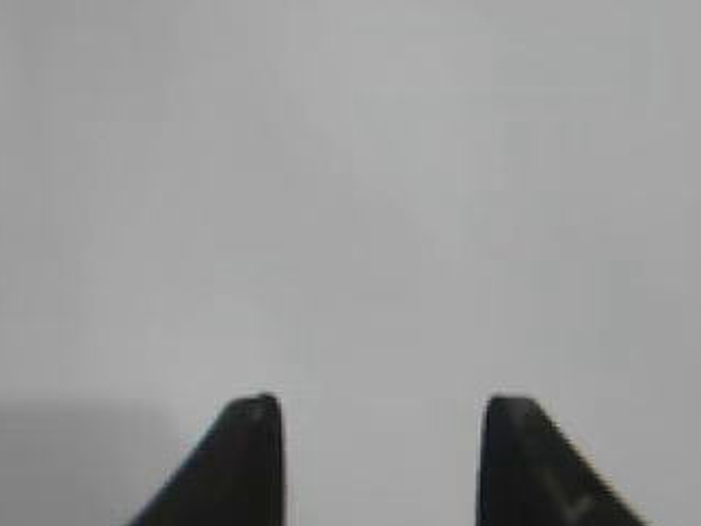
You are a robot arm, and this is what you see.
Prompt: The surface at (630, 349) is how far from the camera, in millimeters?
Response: Depth: 280 millimetres.

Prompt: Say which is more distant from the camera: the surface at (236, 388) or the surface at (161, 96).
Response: The farther one is the surface at (161, 96).

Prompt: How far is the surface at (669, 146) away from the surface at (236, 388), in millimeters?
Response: Best guess: 140 millimetres.

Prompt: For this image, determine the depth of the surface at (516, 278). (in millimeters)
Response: About 291 millimetres from the camera.

